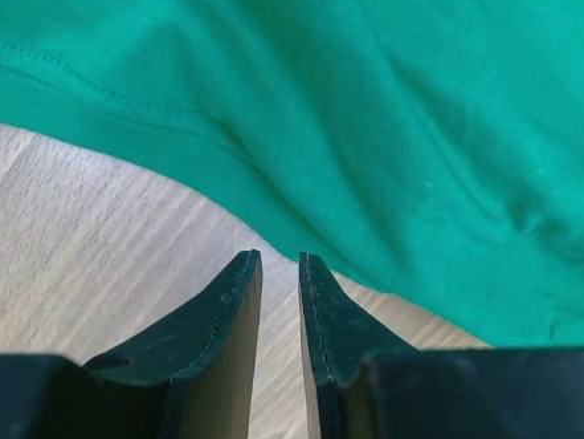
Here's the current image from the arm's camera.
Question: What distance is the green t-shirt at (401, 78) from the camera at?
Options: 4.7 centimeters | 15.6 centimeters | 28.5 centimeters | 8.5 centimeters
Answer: 15.6 centimeters

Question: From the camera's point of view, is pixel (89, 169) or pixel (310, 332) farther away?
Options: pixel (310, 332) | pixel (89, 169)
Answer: pixel (89, 169)

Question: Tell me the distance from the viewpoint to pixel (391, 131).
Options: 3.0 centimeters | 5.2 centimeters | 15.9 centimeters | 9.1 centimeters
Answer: 15.9 centimeters

